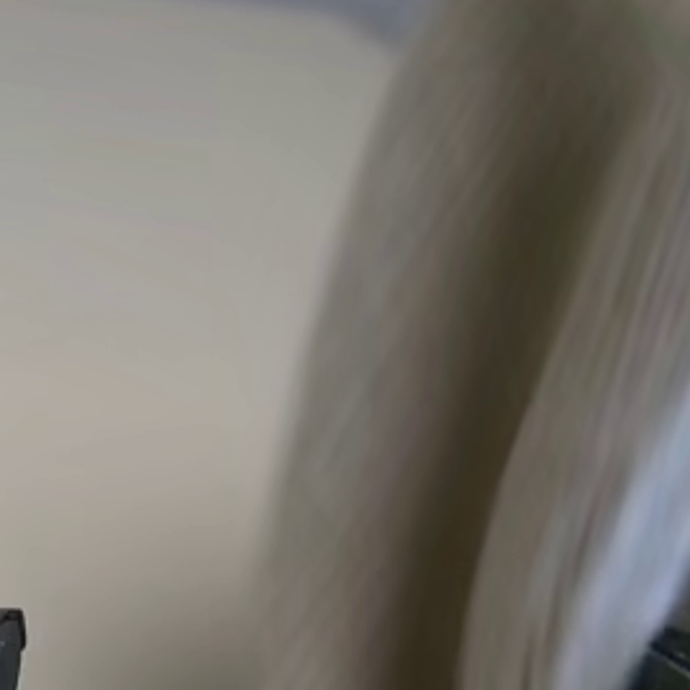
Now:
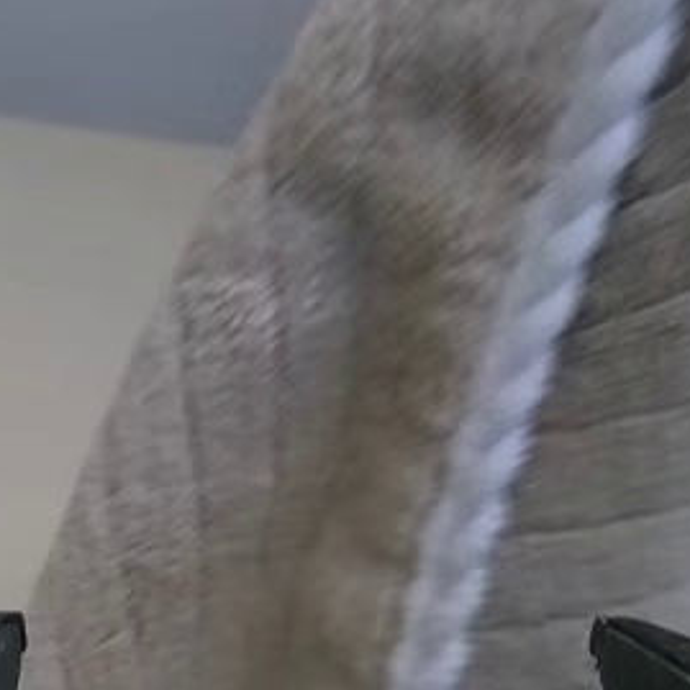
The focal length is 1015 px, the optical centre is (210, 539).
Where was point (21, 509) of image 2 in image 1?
[68, 403]
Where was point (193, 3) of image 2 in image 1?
out of view
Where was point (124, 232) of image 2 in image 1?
[156, 96]
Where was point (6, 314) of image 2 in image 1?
[36, 192]
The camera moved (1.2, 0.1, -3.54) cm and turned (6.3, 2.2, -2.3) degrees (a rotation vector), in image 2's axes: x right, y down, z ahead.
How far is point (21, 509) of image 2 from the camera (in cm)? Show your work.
In image 1: (68, 403)
Lens distortion: small
With the camera's turn undone = (68, 403) rotated by (-6.3, -2.2, 2.3) degrees = (33, 509)
Shift in x = 33 - 21 = 12 px
Pixels from centre = 33 - 210 = -177 px
Depth = (focal length * move right - pixels from centre * move ahead) / shift = (1015 * 1.2 - (-177) * (-3.54)) / 12 = (1218 - 626.58) / 12 = 591.42 / 12 = 49.3 cm
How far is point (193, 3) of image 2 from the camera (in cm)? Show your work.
In image 1: out of view, so can't triangulate
Depth by eye ≈ 86.9 cm
